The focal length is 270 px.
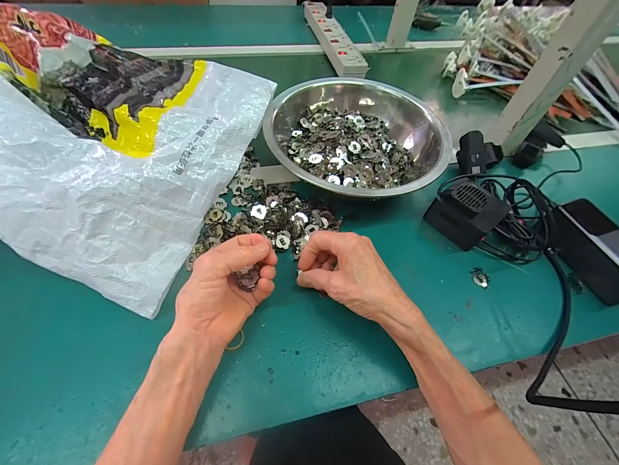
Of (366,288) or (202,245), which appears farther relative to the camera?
(202,245)

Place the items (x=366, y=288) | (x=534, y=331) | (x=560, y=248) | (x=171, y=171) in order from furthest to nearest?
(x=560, y=248) > (x=534, y=331) > (x=171, y=171) > (x=366, y=288)

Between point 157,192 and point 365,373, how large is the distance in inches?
11.03

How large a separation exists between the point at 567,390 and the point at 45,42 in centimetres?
158.8

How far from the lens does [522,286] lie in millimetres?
346

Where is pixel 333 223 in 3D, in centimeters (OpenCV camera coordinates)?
(3.4, -1.2, 37.7)

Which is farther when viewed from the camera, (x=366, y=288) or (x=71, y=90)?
(x=71, y=90)

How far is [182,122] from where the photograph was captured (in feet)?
0.979

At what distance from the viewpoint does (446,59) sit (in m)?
0.677

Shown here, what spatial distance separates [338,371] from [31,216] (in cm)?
34.3

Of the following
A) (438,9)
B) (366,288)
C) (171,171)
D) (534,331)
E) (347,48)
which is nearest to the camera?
(366,288)

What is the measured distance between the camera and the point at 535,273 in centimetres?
35.8

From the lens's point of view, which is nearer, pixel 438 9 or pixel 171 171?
pixel 171 171

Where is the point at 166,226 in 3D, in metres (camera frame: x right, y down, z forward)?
(-0.154, -0.006, 0.295)

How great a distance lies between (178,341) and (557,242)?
1.551 feet

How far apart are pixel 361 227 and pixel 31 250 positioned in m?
0.375

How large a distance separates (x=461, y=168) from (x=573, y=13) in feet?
0.719

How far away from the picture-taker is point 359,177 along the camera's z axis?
1.202ft

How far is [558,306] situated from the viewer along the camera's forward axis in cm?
33.2

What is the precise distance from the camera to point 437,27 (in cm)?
86.2

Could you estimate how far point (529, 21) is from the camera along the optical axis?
0.669 meters

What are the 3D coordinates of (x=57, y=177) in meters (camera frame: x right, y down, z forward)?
(-0.247, -0.054, 0.268)

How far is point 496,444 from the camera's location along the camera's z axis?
0.230m
